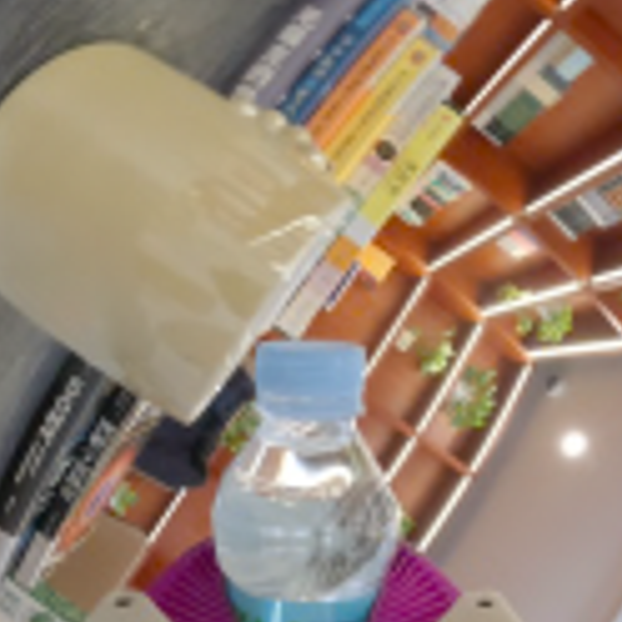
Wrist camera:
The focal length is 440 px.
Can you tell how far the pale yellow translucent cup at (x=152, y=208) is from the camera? About 8.3 cm.
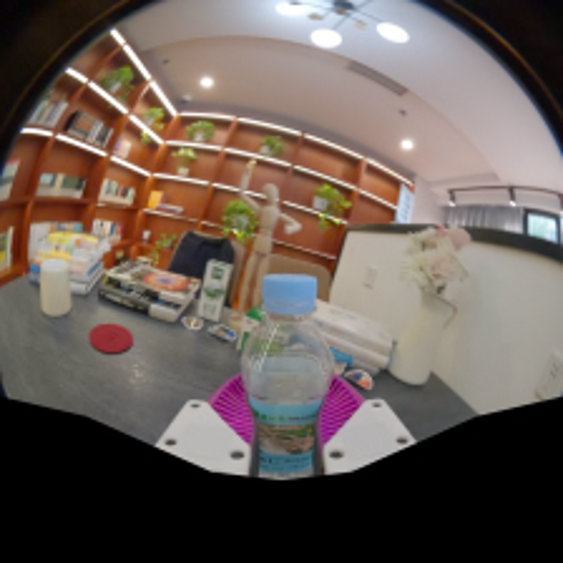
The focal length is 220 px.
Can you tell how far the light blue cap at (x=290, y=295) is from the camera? About 9.6 cm.
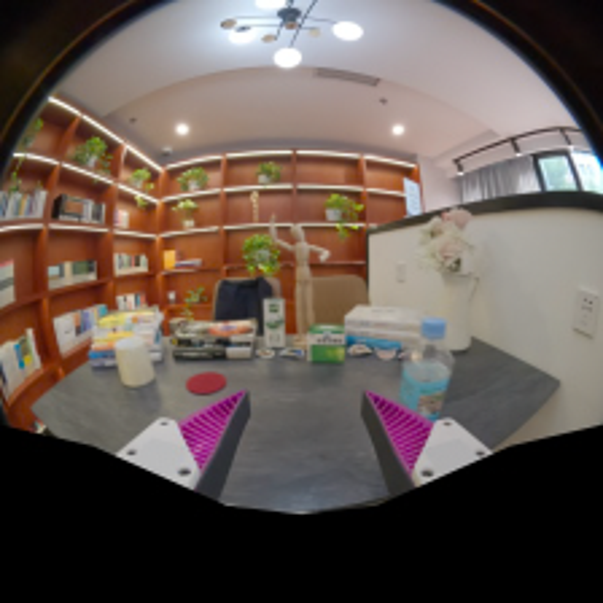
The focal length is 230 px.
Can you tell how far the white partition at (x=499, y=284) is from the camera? About 50.3 cm.
